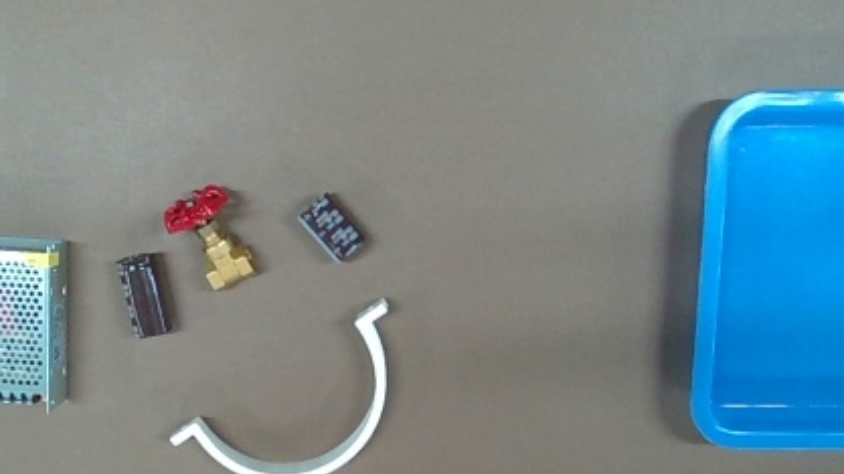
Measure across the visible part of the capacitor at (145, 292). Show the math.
Physical size ≈ 6.3 cm
Edge pixels: (137, 254), (154, 335)
Apparent size = √((154 − 137)² + (335 − 254)²) = 83 px
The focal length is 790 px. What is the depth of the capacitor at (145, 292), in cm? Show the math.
Depth = focal length × physical size ÷ apparent size = 790 × 6.3 ÷ 83 = 60.0 cm
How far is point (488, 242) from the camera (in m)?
0.602
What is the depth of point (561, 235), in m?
0.599
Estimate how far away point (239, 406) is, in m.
0.631
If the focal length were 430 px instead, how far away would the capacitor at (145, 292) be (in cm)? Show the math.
Depth = focal length × physical size ÷ apparent size = 430 × 6.3 ÷ 83 = 32.6 cm
